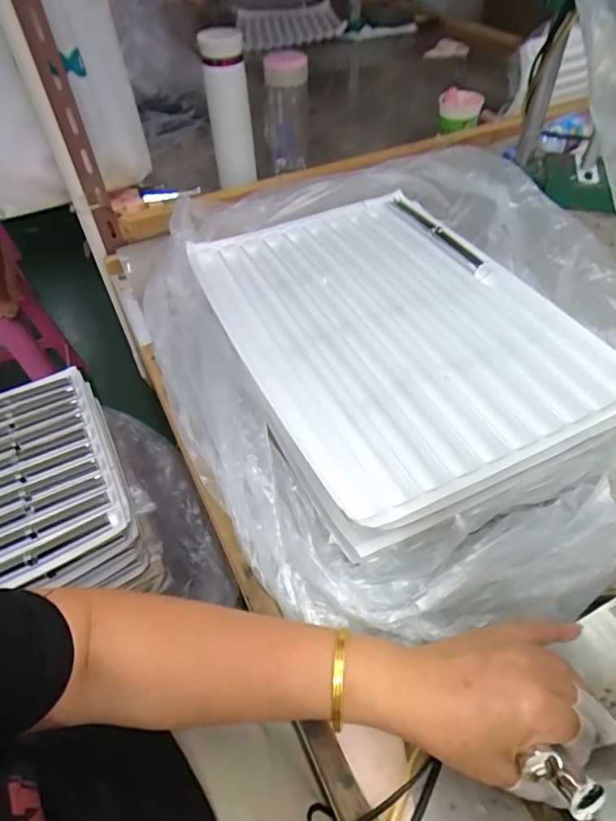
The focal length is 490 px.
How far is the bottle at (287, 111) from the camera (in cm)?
82.6
